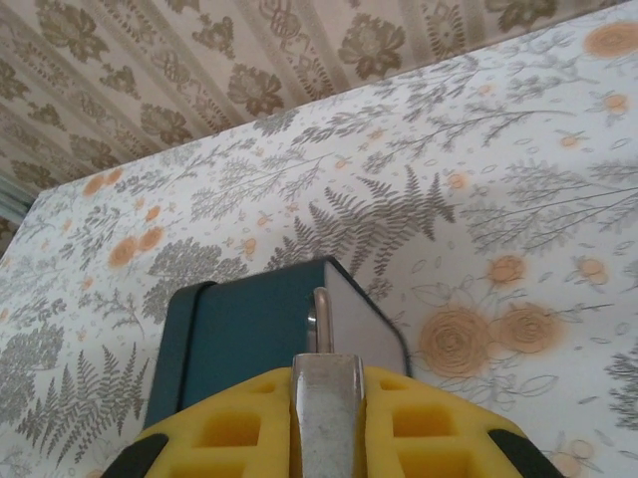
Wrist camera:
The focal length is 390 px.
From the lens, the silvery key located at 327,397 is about 7.2 cm away.
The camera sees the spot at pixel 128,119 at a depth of 50.1 cm.
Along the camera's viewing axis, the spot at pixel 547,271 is 23.2 cm out.
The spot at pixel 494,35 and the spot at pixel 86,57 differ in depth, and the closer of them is the spot at pixel 494,35.
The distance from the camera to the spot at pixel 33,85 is 46.8 cm.
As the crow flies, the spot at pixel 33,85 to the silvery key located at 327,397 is 57.2 cm.
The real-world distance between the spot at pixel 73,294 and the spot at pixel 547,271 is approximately 46.8 cm.
